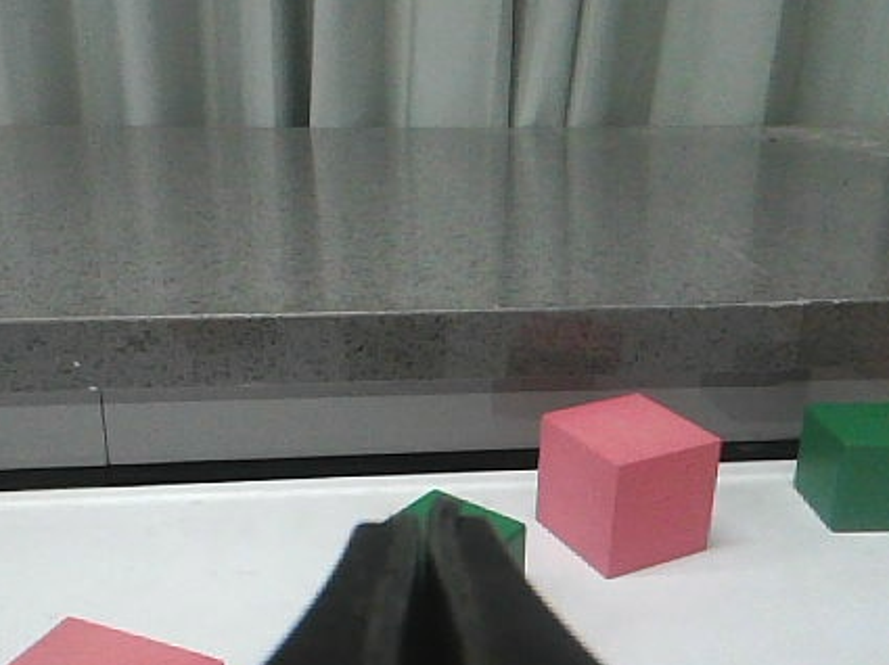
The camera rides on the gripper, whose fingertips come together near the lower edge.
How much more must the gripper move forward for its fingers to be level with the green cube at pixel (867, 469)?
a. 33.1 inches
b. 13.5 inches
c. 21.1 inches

b

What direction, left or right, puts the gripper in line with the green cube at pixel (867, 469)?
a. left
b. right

b

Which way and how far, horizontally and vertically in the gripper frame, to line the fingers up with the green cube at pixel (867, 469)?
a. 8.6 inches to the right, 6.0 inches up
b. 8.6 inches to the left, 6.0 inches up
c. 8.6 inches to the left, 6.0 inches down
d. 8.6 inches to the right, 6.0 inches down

d

